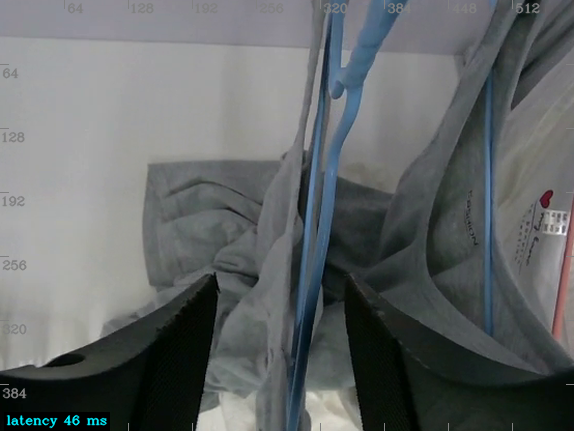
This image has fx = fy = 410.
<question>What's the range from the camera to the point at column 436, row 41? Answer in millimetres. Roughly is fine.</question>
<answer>588mm</answer>
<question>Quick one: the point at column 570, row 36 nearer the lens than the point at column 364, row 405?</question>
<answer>nope</answer>
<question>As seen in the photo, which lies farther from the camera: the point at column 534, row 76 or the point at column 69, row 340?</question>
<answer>the point at column 534, row 76</answer>
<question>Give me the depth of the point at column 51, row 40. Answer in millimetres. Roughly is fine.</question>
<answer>583mm</answer>
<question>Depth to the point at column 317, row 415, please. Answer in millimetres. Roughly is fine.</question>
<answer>433mm</answer>
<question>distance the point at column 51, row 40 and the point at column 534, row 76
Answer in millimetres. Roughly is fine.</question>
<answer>699mm</answer>
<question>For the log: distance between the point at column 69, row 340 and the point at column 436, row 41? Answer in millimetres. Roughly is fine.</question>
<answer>637mm</answer>
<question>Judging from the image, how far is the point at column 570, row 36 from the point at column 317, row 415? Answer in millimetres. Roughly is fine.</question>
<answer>559mm</answer>
